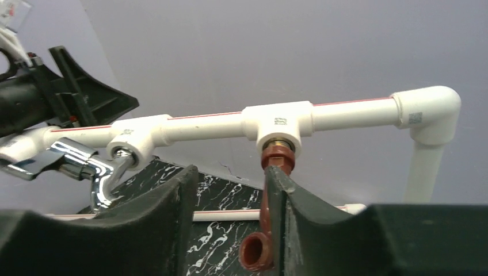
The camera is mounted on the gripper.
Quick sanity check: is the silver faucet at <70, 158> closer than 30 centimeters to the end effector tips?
yes
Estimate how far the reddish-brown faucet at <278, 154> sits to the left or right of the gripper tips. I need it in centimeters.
right: 3.5
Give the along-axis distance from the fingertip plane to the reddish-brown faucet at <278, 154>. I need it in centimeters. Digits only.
3.2
